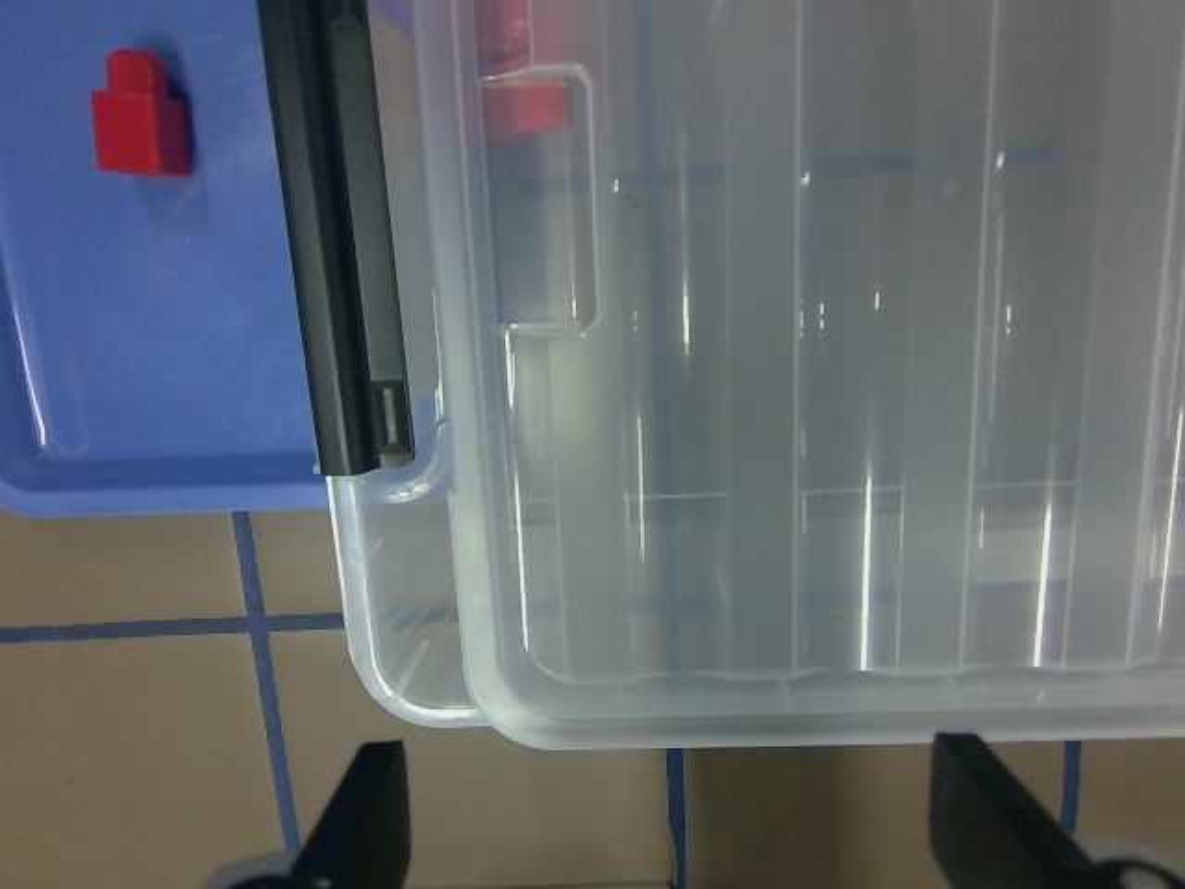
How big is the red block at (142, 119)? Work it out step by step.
Physical span ≈ 5.9 cm
Opposite edges: (142, 49), (142, 175)
Apparent span = 175 − 49 = 126 px
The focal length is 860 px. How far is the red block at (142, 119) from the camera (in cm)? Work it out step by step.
Distance = focal length × physical span / apparent span = 860 × 5.9 / 126 = 40.3 cm
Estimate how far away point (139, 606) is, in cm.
47.8
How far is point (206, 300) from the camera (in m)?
0.44
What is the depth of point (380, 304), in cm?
26.7
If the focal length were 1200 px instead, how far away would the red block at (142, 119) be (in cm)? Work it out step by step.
Distance = focal length × physical span / apparent span = 1200 × 5.9 / 126 = 56.2 cm
